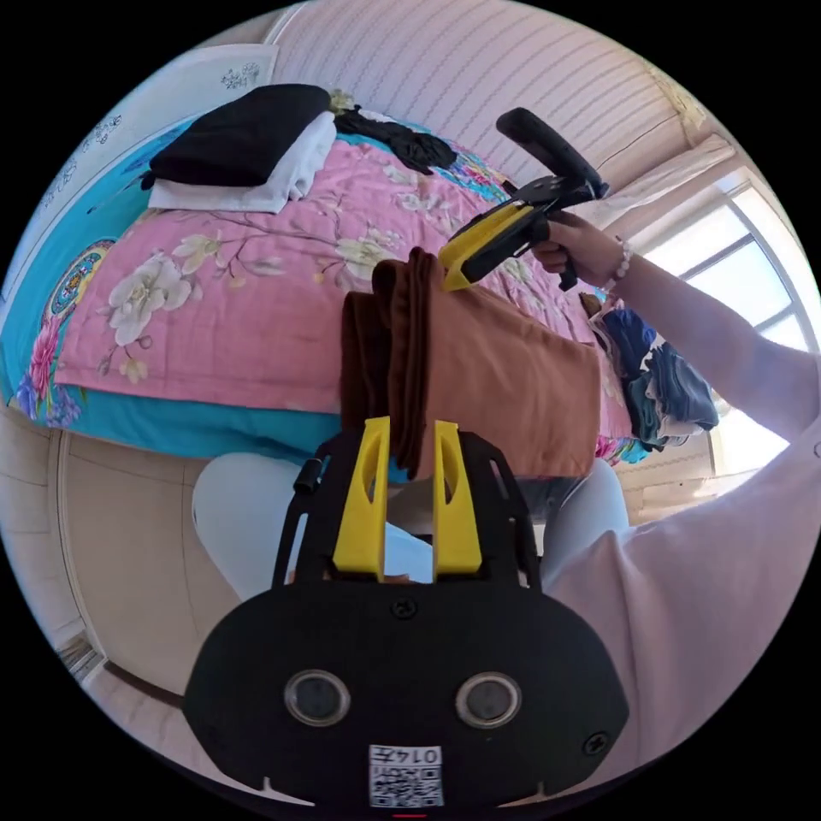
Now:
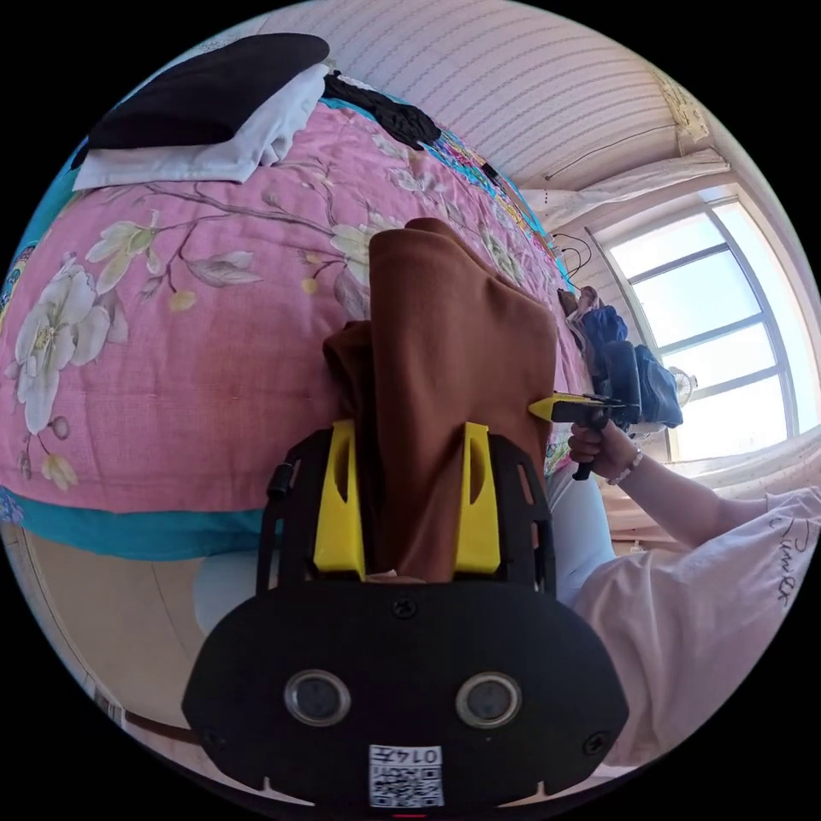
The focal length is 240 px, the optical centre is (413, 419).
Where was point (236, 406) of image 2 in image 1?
[262, 340]
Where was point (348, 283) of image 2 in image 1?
[345, 275]
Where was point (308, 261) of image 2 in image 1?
[319, 263]
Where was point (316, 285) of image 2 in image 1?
[323, 277]
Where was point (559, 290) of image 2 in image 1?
[581, 293]
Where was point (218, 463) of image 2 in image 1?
[244, 371]
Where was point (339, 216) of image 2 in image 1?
[343, 233]
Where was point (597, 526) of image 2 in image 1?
[610, 520]
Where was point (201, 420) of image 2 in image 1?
[239, 345]
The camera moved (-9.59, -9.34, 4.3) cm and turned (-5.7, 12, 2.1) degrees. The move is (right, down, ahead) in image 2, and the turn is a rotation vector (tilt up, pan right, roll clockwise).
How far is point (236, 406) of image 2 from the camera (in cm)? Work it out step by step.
Same point in image 1: (262, 340)
Lens distortion: too large to triangulate
Depth by eye ≈ 13.6 cm
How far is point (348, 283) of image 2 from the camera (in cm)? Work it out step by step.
Same point in image 1: (345, 275)
Lens distortion: too large to triangulate
Depth by eye ≈ 20.1 cm
